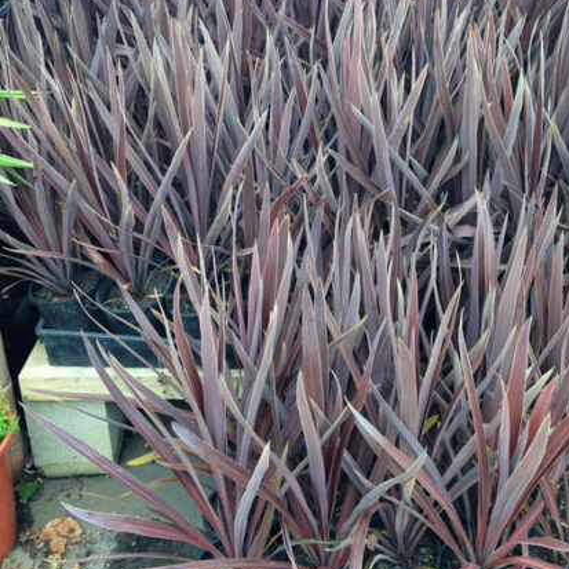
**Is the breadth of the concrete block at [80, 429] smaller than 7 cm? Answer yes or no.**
no

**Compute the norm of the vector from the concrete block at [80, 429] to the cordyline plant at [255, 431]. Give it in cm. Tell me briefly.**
They're about 49 cm apart.

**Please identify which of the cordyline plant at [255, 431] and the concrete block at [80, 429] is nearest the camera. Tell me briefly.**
the cordyline plant

